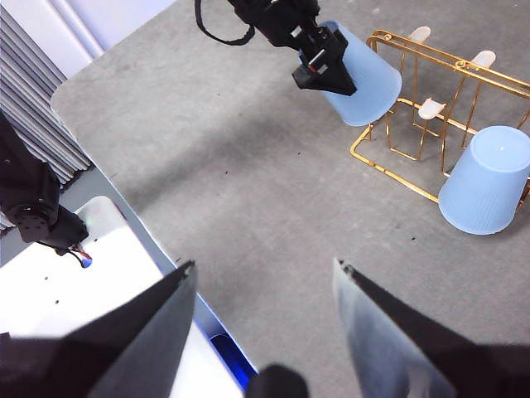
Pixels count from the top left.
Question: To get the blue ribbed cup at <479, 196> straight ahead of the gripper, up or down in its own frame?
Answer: down

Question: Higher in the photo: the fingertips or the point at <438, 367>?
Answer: the fingertips

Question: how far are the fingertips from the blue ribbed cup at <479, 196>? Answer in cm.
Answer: 33.4

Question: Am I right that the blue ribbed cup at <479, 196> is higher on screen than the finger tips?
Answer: yes

